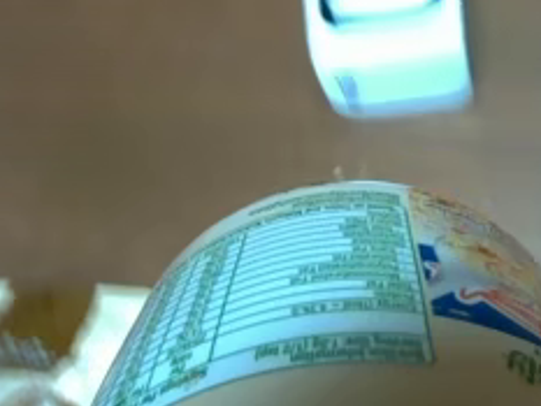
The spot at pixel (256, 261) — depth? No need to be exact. 90mm
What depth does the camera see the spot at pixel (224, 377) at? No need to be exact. 72mm
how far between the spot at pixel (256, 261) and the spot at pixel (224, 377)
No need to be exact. 21mm
